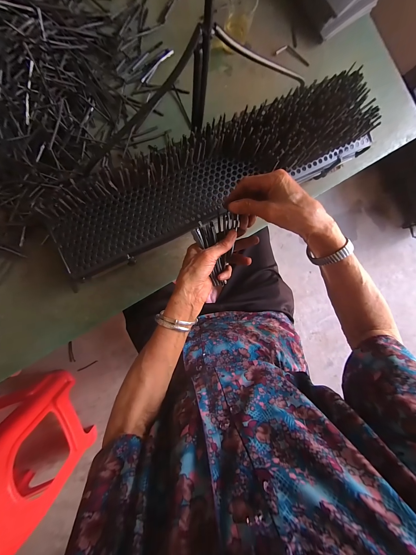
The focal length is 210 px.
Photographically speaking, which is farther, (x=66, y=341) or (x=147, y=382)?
(x=66, y=341)

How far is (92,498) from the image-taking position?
0.229 meters

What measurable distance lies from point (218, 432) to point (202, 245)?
24.6cm

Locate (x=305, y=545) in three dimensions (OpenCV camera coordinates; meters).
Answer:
(0.062, 0.171, 0.143)

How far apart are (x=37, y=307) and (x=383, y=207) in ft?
5.361

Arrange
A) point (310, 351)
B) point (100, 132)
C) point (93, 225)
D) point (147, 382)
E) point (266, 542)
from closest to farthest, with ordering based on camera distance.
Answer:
point (266, 542), point (147, 382), point (93, 225), point (100, 132), point (310, 351)

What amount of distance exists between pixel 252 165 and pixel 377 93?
444mm

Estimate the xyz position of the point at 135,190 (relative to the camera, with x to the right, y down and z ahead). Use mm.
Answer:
(-127, -151, 357)

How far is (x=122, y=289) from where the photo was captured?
1.421ft

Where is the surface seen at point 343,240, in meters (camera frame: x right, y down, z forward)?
(0.185, -0.051, 0.296)

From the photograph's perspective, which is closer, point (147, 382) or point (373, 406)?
point (373, 406)

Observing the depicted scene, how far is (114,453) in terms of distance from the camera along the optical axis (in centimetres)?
27.1

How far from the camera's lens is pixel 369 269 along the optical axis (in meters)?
1.236

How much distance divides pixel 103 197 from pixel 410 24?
1877 millimetres

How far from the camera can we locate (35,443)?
1015 mm

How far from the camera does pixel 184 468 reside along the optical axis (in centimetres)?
22.0

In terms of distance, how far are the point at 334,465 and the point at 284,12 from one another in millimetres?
812

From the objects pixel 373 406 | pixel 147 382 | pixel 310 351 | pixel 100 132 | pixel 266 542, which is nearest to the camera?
pixel 266 542

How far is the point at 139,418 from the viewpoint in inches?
12.15

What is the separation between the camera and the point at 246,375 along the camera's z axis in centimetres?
32.6

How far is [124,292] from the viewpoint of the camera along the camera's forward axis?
1.426ft

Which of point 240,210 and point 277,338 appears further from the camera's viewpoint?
point 277,338

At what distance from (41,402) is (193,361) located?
2.914 feet
